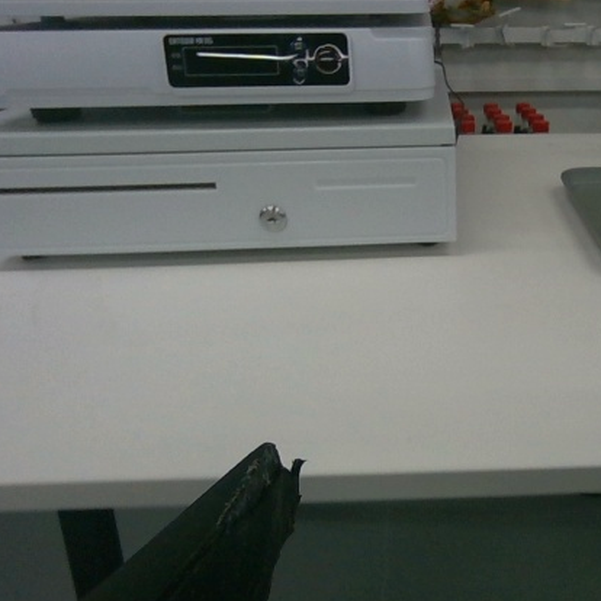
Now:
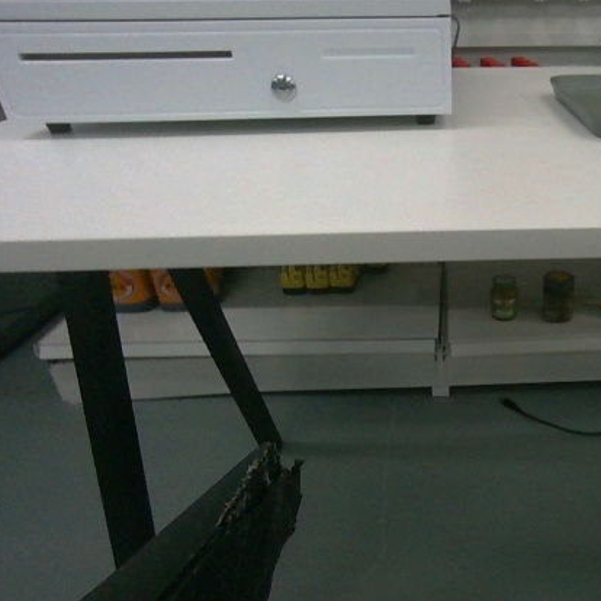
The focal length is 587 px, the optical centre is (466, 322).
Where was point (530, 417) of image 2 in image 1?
hidden
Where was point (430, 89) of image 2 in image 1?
[433, 217]
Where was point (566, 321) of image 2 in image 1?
hidden
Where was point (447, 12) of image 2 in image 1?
[451, 141]
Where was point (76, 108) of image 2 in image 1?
[51, 240]
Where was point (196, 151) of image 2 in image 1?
[179, 295]
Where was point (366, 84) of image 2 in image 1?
[363, 213]
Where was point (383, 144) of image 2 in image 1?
[382, 284]
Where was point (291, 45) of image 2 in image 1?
[282, 176]
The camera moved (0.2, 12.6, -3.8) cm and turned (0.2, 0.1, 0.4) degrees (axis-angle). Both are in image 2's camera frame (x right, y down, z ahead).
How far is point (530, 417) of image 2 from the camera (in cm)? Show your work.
Match in image 1: hidden, so can't triangulate
Depth: about 133.0 cm
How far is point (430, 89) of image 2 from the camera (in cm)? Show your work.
Match in image 1: (433, 217)
Lens distortion: small
Corrected for the turn = (433, 217) rotated by (-0.2, -0.1, -0.4) degrees = (431, 219)
Disparity in y = 219 - 89 = 130 px
Pixels from centre = 219 - 322 = -103 px
Depth = (focal length * move down - pixels from centre * move ahead) / disparity = (587 * 12.6 - (-103) * (-3.8)) / 130 = (7396.2 - 391.4) / 130 = 7004.8 / 130 = 53.9 cm
